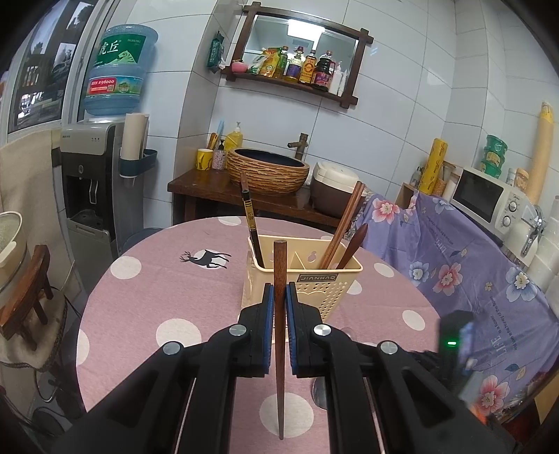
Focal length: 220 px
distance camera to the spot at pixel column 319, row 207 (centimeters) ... 87.4
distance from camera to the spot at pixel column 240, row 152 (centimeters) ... 102.5
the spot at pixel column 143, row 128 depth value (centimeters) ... 56.6
